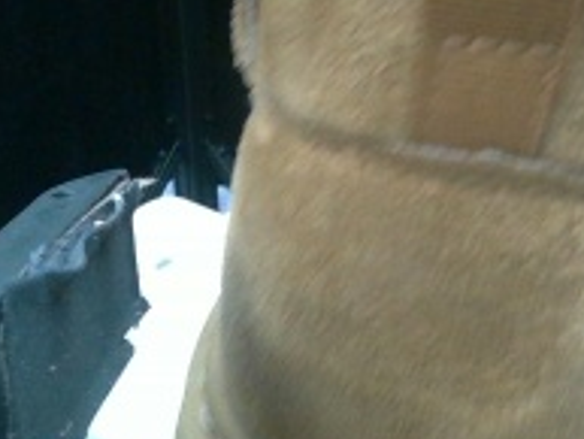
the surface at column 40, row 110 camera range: 129.3 centimeters
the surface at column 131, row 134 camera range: 153.2 centimeters
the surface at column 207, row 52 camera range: 152.4 centimeters
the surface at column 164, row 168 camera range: 160.3 centimeters
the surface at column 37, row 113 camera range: 129.2 centimeters
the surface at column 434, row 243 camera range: 6.8 centimeters
